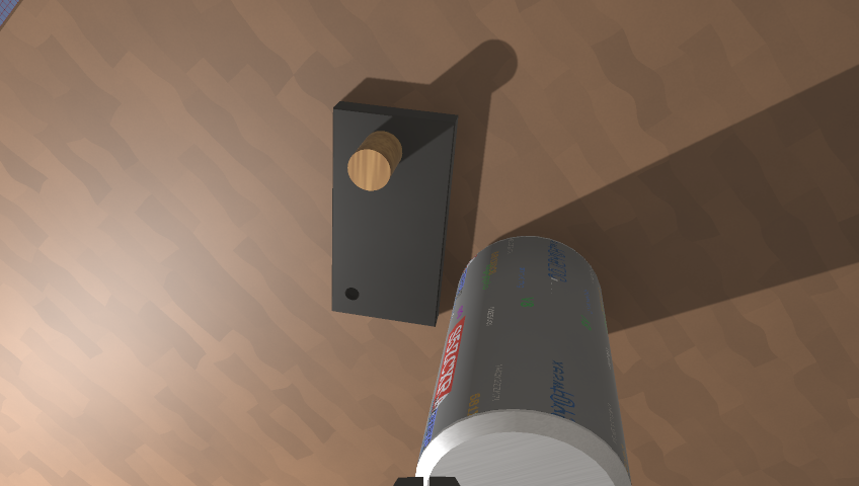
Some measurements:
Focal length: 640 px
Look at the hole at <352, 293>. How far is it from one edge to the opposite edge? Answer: Roughly 0.7 centimeters.
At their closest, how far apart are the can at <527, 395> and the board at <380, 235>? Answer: Roughly 0.8 centimeters.
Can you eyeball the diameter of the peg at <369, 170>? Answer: Roughly 1.7 centimeters.
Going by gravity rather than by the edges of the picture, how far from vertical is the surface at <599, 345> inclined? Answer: Roughly 0°.
